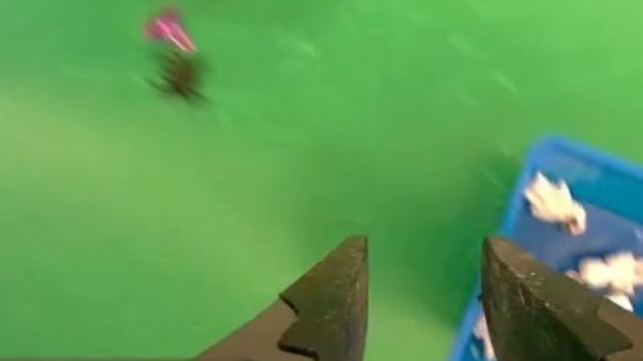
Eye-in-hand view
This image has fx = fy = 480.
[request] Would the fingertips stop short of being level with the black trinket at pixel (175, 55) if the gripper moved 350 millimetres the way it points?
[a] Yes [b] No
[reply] b
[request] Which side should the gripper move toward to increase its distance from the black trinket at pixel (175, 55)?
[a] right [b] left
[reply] a
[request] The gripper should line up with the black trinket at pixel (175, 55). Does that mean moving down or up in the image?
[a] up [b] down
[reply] a
